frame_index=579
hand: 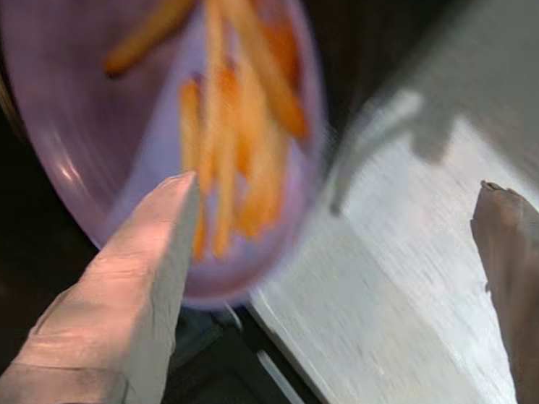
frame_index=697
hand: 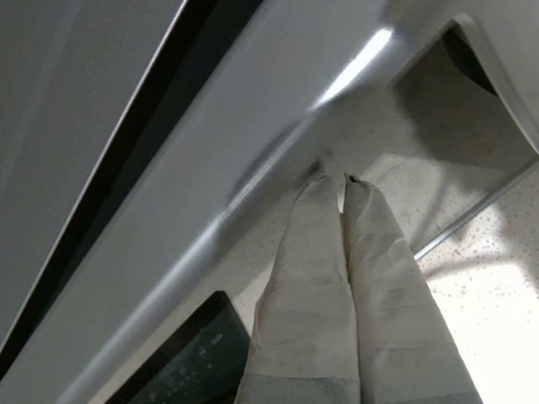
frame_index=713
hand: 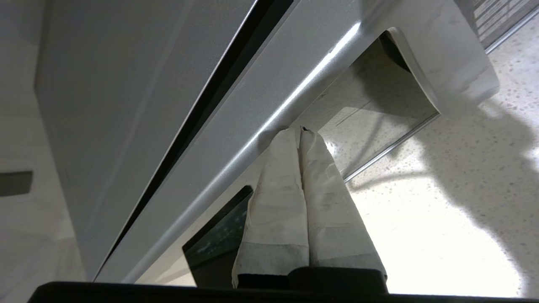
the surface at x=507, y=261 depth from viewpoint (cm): 28
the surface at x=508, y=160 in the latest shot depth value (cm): 27
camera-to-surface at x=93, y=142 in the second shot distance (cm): 14
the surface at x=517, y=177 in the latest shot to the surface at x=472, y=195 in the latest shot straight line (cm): 4
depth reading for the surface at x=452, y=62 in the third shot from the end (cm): 20
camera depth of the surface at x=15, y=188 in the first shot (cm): 36
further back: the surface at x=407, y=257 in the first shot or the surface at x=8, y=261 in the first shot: surface at x=8, y=261 in the first shot
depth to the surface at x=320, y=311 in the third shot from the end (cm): 30
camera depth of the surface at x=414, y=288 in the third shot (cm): 35
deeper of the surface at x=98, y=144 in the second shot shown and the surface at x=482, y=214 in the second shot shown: surface at x=482, y=214 in the second shot shown
